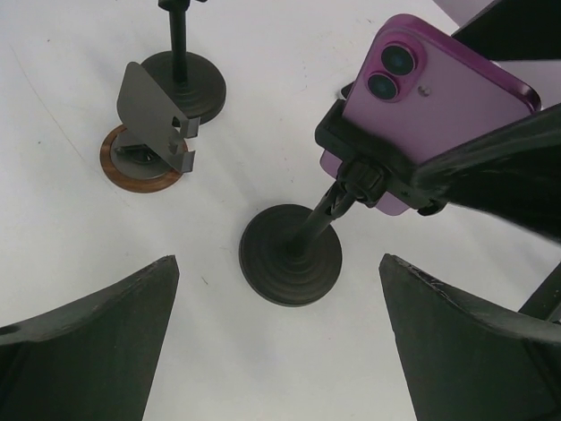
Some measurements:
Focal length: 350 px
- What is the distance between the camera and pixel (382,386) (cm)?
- approximately 34.8 cm
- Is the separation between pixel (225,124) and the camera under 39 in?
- yes
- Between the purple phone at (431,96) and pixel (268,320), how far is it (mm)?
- approximately 268 mm
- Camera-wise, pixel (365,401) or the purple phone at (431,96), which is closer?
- the purple phone at (431,96)
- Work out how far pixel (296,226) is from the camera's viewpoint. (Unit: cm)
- approximately 38.7 cm
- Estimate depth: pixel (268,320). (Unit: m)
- approximately 0.351 m
